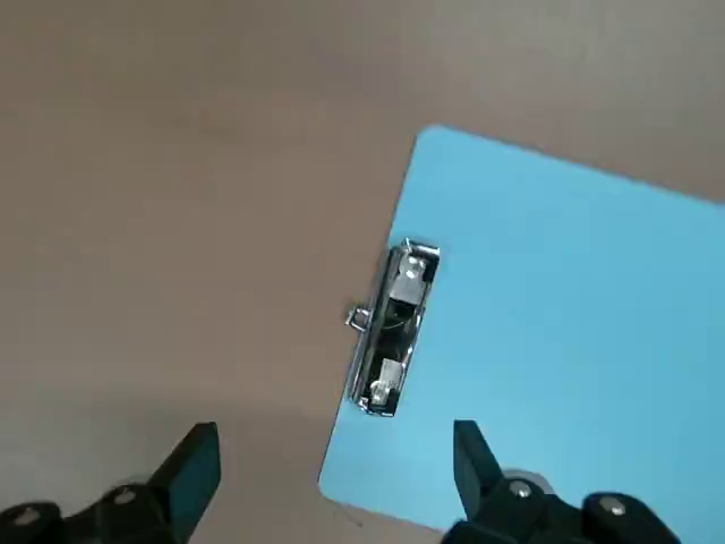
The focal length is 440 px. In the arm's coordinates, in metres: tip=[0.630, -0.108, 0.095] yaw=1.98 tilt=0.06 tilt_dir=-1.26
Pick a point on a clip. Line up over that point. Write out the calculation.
Clip: pixel (391, 328)
Going straight down, the gripper lands at: (358, 354)
Gap right in the image ≈ 0.018 m
Gap up in the image ≈ 0.016 m
Image right, in the arm's axes = (cos(yaw), sin(yaw)) = (cos(1.98), sin(1.98)) = (-0.398, 0.917)
Image up, in the arm's axes = (-sin(yaw), cos(yaw)) = (-0.917, -0.398)
Move = gap right × image right + gap up × image up = 0.018 × (-0.398, 0.917) + 0.016 × (-0.917, -0.398) = (-0.022, 0.010) m
Target = tip + move = (0.630, -0.108) + (-0.022, 0.010) = (0.608, -0.098) m
Distance to move = √((-0.022)² + 0.010²) = 0.024 m
Already lined up (within 0.02 m)? 0.024 ≥ 0.02, so no
